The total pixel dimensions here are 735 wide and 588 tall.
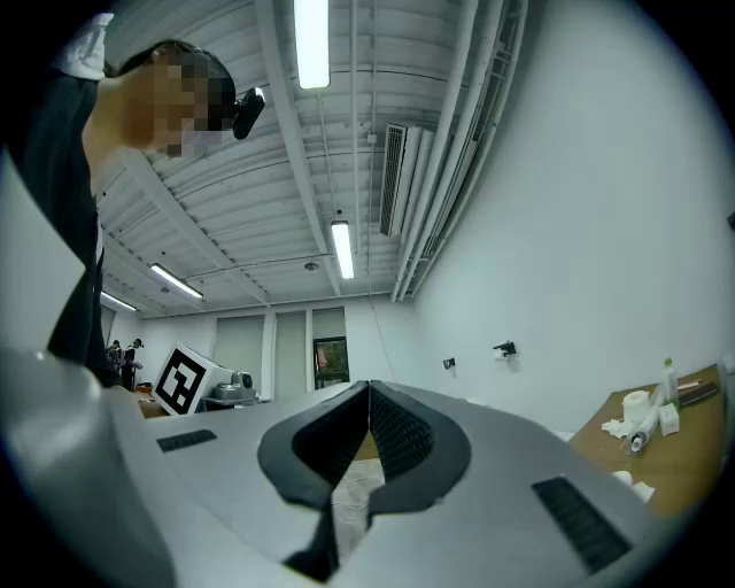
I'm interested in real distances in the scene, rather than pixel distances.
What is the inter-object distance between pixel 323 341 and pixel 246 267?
2.083 m

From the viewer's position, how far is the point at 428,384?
9.996 ft

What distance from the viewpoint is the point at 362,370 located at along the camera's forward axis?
10.580 ft

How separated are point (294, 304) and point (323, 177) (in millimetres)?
2930

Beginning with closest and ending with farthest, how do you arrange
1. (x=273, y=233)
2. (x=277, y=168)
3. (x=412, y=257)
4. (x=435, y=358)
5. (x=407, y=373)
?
(x=277, y=168), (x=273, y=233), (x=412, y=257), (x=435, y=358), (x=407, y=373)

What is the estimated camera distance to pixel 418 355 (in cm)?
329.5

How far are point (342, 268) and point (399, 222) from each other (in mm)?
1052

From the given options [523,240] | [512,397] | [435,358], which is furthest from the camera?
[435,358]

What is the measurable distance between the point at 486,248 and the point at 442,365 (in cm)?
192.3

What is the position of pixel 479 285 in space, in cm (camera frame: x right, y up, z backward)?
(113.0, 10.4, -158.2)

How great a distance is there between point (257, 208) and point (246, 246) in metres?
0.762

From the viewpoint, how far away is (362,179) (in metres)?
1.637

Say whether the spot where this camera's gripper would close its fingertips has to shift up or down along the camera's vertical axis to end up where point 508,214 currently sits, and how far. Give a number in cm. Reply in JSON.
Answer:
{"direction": "up", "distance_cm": 69.8}

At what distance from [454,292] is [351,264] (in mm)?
1456

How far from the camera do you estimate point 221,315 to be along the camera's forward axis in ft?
11.898

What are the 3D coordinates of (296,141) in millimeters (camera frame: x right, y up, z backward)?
(-571, 1228, -1047)

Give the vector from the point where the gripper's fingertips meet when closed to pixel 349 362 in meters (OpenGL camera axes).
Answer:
(-0.365, -1.271, -3.179)

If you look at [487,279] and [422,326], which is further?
[422,326]

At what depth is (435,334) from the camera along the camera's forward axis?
9.058ft

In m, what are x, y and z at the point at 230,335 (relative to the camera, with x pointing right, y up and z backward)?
(-3.330, -0.972, -3.458)

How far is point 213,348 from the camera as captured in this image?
3292 mm

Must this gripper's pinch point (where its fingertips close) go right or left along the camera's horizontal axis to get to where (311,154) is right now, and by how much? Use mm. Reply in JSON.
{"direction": "left", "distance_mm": 527}

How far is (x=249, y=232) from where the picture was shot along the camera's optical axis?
2015mm

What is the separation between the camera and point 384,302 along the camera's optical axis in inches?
149.87

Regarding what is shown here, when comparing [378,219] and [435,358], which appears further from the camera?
[435,358]

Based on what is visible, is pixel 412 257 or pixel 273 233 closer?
pixel 273 233

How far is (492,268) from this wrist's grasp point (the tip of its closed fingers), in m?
1.720
